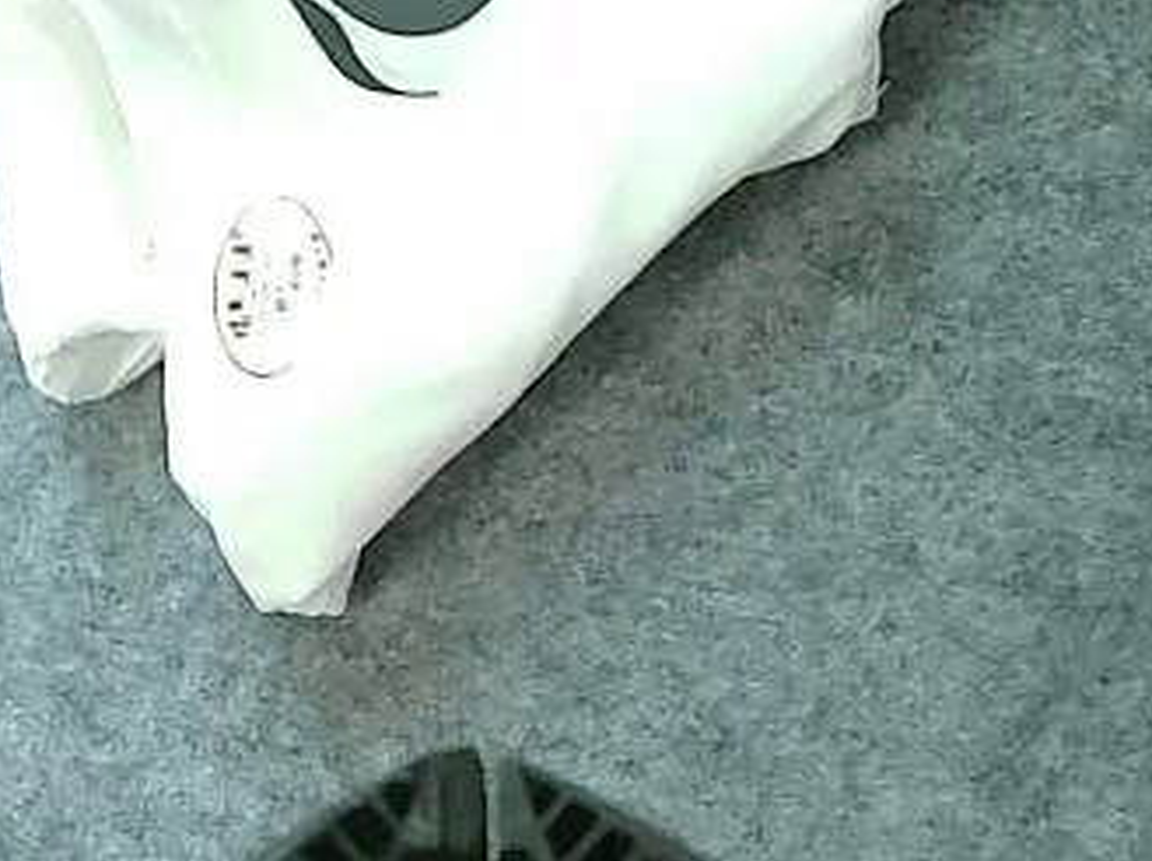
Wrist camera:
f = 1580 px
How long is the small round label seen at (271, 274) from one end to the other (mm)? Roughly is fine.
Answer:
25 mm
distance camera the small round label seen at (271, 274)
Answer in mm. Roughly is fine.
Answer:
225 mm
